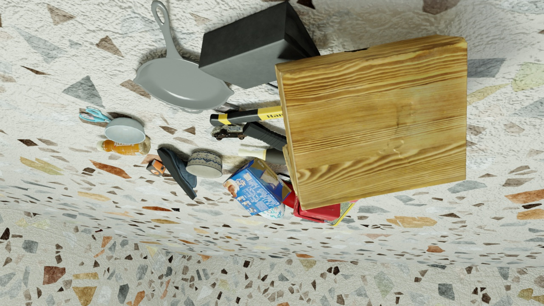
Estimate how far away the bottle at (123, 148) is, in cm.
116.6
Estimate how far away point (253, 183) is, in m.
1.23
